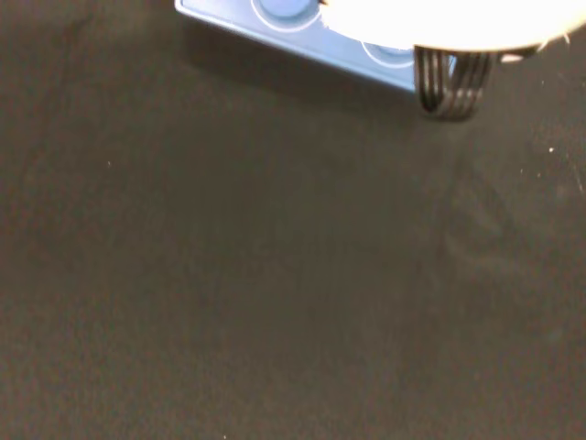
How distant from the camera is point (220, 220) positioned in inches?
12.48

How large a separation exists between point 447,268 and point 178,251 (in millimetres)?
153

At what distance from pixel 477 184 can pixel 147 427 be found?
228 mm

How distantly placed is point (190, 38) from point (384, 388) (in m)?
0.229

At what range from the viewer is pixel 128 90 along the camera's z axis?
1.067 ft

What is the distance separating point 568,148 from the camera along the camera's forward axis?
33.5cm

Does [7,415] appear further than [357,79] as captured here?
No

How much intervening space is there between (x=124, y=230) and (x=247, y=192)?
0.072 metres

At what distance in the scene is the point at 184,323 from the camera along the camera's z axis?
307 mm

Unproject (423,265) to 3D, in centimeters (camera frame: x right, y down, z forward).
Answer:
(7.3, 2.5, 32.0)

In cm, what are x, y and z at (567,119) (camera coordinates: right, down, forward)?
(16.2, -6.1, 33.7)

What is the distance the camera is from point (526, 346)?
316 mm

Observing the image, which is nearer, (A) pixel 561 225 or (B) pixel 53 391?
(B) pixel 53 391

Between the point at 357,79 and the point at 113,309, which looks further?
the point at 357,79

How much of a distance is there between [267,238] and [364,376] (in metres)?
0.093

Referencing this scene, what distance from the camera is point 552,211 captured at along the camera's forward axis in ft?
1.079

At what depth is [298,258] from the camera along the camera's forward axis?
0.316 metres

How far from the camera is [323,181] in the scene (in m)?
0.324

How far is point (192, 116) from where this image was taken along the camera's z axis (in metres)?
0.325

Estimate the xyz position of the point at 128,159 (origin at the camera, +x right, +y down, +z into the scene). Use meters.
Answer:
(-0.095, -0.035, 0.319)

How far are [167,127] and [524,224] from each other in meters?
0.214
